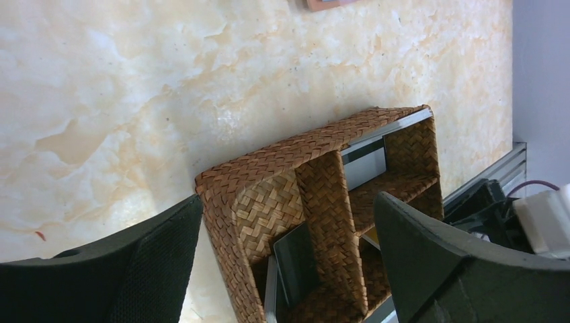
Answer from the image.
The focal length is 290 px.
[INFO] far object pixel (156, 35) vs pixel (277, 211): pixel (277, 211)
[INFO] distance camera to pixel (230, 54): 11 in
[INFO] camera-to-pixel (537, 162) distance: 27 in
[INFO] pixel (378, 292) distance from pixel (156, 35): 13 in
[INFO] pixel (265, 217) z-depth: 12 in
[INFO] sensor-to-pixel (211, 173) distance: 10 in
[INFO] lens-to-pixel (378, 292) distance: 13 in
